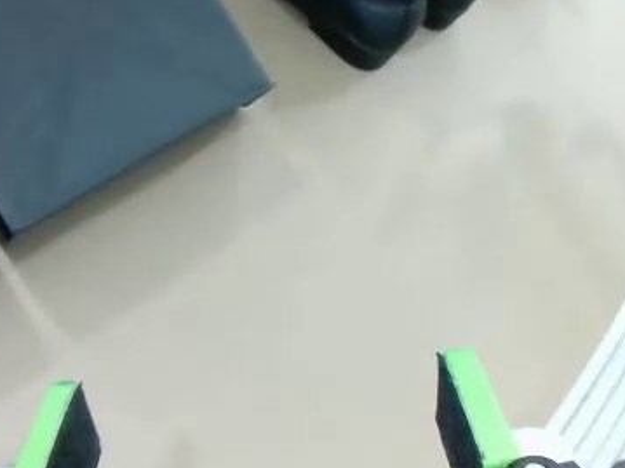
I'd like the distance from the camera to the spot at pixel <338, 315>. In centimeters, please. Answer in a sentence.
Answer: The range from the camera to the spot at pixel <338, 315> is 46.9 centimeters.
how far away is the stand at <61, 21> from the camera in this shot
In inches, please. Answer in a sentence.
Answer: The z-distance from the camera to the stand at <61, 21> is 14.8 inches.
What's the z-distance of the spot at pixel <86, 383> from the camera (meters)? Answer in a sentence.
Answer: The range from the camera to the spot at pixel <86, 383> is 0.388 meters.
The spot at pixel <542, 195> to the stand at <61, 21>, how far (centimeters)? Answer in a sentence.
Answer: The distance of the spot at pixel <542, 195> from the stand at <61, 21> is about 45.4 centimeters.
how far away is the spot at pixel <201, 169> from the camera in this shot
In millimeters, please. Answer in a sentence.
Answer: The spot at pixel <201, 169> is at a depth of 472 millimeters.
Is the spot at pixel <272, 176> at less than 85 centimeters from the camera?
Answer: Yes
